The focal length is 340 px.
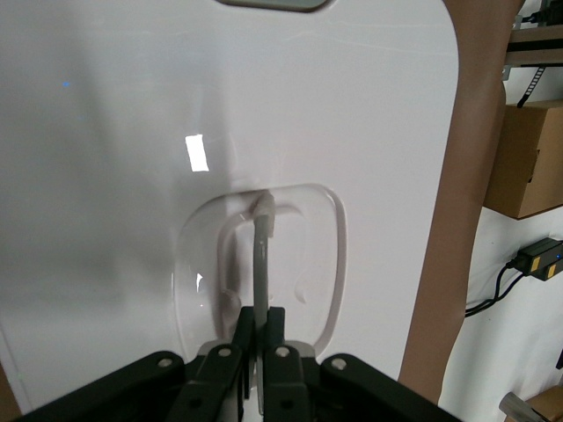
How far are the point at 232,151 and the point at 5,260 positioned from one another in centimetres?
9.9

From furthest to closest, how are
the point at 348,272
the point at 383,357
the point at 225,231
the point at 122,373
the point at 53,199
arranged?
1. the point at 383,357
2. the point at 348,272
3. the point at 225,231
4. the point at 53,199
5. the point at 122,373

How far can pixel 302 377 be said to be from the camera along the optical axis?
4.01 inches

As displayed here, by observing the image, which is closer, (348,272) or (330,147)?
(330,147)

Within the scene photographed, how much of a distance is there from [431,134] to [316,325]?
13.8 cm

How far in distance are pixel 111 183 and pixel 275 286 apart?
4.01 inches

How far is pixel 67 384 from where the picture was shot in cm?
15.9

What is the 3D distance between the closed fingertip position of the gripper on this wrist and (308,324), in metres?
0.057

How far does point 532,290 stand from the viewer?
772 mm

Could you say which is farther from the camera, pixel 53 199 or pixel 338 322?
pixel 338 322

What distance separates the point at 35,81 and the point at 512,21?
1.742ft

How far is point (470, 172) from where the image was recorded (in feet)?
1.688

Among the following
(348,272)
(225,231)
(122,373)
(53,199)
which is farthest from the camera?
(348,272)

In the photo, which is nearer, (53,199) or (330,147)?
(53,199)

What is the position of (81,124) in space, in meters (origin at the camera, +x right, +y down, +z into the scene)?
(-0.076, -0.034, 0.126)

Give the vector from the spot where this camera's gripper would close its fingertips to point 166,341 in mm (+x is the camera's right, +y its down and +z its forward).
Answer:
(-48, 1, 5)

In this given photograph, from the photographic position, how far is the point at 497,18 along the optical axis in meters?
0.419

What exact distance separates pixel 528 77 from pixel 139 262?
61.1 cm

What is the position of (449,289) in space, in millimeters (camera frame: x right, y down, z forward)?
(290, 131, 593)

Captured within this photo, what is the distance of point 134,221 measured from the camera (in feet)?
0.472

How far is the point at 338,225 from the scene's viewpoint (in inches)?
7.77

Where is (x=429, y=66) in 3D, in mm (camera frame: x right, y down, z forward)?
(79, -81, 185)

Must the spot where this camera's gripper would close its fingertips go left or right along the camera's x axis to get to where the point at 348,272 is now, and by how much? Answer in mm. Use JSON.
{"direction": "right", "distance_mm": 51}

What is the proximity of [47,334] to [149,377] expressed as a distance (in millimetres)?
75

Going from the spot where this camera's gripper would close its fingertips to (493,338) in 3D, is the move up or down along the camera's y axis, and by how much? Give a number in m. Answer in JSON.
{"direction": "down", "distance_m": 0.213}

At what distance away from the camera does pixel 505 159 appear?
52.0 cm

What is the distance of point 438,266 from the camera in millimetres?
555
